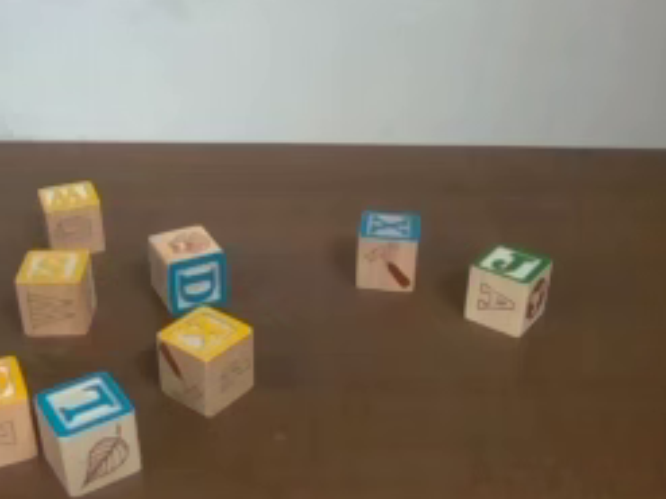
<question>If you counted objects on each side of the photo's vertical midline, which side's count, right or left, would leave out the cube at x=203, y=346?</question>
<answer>right</answer>
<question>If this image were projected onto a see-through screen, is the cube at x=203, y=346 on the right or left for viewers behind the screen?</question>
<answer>right</answer>
